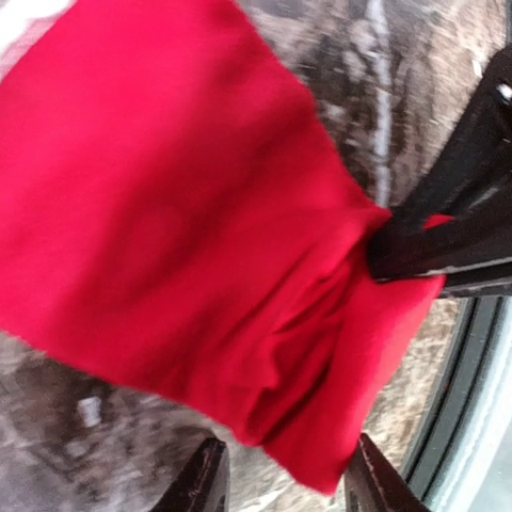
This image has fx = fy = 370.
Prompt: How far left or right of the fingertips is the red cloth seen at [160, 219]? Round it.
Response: Left: 3cm

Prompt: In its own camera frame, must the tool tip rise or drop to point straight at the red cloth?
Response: Up

